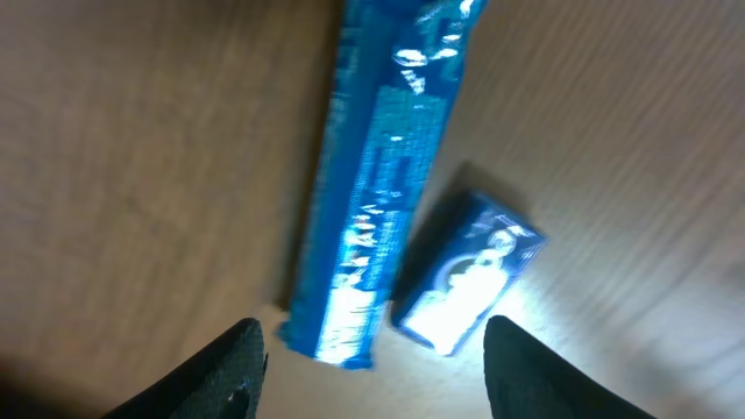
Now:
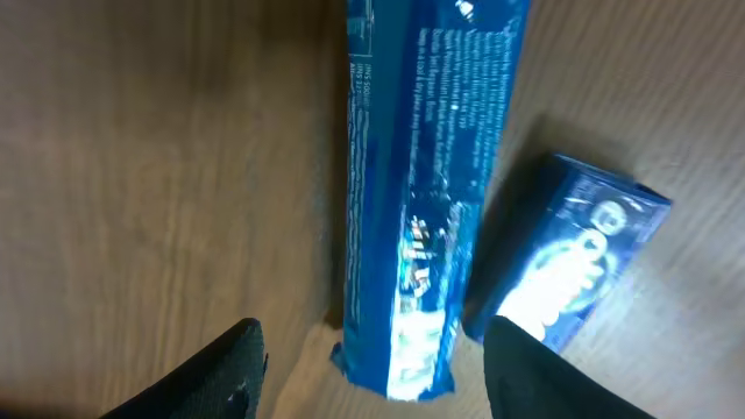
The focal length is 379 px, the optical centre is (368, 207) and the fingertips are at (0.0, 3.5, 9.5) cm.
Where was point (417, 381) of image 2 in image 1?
[342, 350]
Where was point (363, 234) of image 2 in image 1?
[321, 223]
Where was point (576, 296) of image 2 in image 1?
[475, 302]
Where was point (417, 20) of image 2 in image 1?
[382, 78]
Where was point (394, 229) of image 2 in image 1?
[344, 220]
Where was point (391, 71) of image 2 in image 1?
[360, 108]
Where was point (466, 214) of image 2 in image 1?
[398, 218]
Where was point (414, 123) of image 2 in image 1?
[369, 147]
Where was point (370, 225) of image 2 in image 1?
[327, 216]
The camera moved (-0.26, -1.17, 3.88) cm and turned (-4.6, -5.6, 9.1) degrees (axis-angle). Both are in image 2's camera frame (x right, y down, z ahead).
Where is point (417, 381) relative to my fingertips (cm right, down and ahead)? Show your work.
Same point in image 1: (342, 350)
Lens distortion: small
Corrected for the turn = (342, 350) rotated by (4.6, 5.6, -9.1) degrees = (399, 316)
Disparity in y = 316 - 381 = -65 px
Pixels from centre = 316 - 207 = 109 px
Depth = (focal length · move down - pixels from centre · move ahead) / disparity = (379 · (-1.17) - 109 · 3.88) / (-65) = (-443.43 - 422.92) / (-65) = -866.35 / (-65) = 13.3 cm
Right of the camera = (x - centre x) · depth / focal length = (417 - 368) · 13.3 / 379 = 1.7 cm
Down from the camera = (y - centre y) · depth / focal length = (381 - 207) · 13.3 / 379 = 6.1 cm
Offset = (right, down, depth) - fingertips = (1.7, 6.1, 13.3) - (0.0, 3.5, 9.5) = (1.7, 2.6, 3.8) cm
Is that point where the fingertips would close? no
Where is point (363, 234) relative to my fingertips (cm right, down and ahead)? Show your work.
Same point in image 1: (321, 223)
Lens distortion: small
Corrected for the turn = (321, 223) rotated by (4.6, 5.6, -9.1) degrees = (359, 197)
Disparity in y = 197 - 234 = -37 px
Pixels from centre = 197 - 207 = -10 px
Depth = (focal length · move down - pixels from centre · move ahead) / disparity = (379 · (-1.17) - (-10) · 3.88) / (-37) = (-443.43 - (-38.8)) / (-37) = -404.63 / (-37) = 10.9 cm
Right of the camera = (x - centre x) · depth / focal length = (363 - 368) · 10.9 / 379 = -0.1 cm
Down from the camera = (y - centre y) · depth / focal length = (234 - 207) · 10.9 / 379 = 0.8 cm
Offset = (right, down, depth) - fingertips = (-0.1, 0.8, 10.9) - (0.0, 3.5, 9.5) = (-0.1, -2.7, 1.4) cm
Is that point where the fingertips would close? no
